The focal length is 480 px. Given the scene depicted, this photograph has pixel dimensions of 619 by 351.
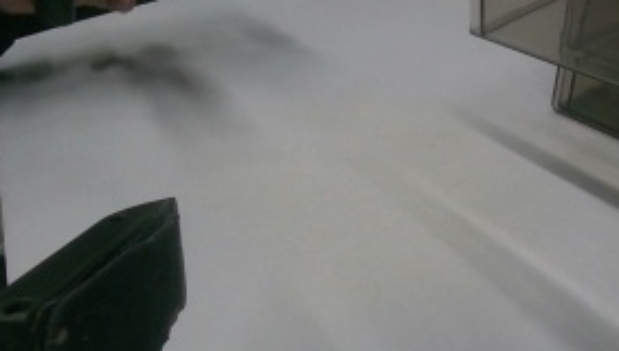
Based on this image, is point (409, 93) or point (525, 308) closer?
point (525, 308)

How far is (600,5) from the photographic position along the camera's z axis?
0.136 meters

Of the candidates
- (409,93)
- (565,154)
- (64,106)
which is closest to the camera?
(565,154)

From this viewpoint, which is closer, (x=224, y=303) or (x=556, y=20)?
(x=556, y=20)

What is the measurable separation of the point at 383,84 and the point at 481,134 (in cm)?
8.5

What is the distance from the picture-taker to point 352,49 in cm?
36.3

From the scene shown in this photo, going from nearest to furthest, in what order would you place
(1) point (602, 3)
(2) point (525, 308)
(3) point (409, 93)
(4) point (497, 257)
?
(1) point (602, 3) < (2) point (525, 308) < (4) point (497, 257) < (3) point (409, 93)

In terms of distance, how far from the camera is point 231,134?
29.1cm

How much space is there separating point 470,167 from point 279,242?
99mm

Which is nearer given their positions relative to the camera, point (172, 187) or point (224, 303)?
point (224, 303)

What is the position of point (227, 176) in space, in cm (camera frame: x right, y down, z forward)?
(-4.2, 0.1, 25.8)

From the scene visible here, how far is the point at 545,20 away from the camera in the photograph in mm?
156

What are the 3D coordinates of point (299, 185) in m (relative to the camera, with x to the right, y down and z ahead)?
(-0.004, 0.005, 0.240)

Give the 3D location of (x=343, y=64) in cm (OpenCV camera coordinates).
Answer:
(2.5, -7.9, 34.4)

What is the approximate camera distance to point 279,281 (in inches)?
7.60

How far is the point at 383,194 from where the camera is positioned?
0.224 m

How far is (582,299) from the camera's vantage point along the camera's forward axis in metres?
0.159

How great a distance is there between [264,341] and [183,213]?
90mm

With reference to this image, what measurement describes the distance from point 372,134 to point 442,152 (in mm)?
43

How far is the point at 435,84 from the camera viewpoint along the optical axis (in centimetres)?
30.0

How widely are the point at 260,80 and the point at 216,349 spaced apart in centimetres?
21.6

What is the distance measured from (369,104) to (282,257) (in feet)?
0.424

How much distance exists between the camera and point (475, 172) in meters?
0.225
